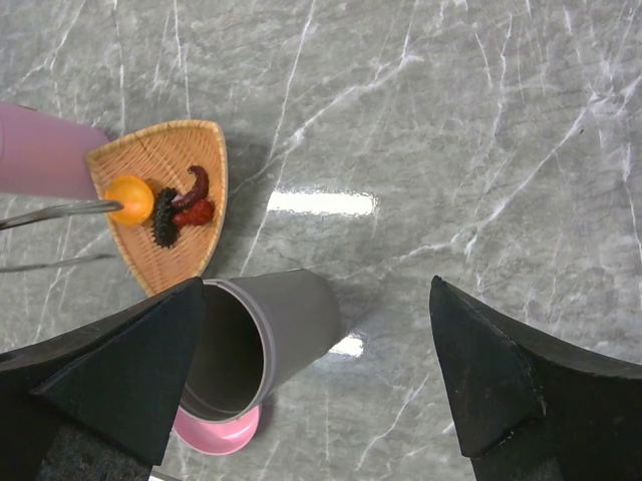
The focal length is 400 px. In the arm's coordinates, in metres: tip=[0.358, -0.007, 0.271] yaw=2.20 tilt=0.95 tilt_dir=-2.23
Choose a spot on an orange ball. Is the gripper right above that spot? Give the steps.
Orange ball: at (131, 199)
Going straight down, the gripper lands at: (420, 262)
Error right in the image ≈ -0.339 m
Error up in the image ≈ 0.071 m
Image right, in the arm's axes = (cos(yaw), sin(yaw)) = (cos(2.20), sin(2.20)) = (-0.589, 0.808)
Image up, in the arm's axes = (-sin(yaw), cos(yaw)) = (-0.808, -0.589)
Move = error right × image right + error up × image up = -0.339 × (-0.589, 0.808) + 0.071 × (-0.808, -0.589) = (0.142, -0.316) m
New position = tip + move = (0.358, -0.007) + (0.142, -0.316) = (0.500, -0.323) m
Distance to move = √(0.142² + (-0.316)²) = 0.346 m
Lined up (within 0.02 m)? 0.346 ≥ 0.02, so no
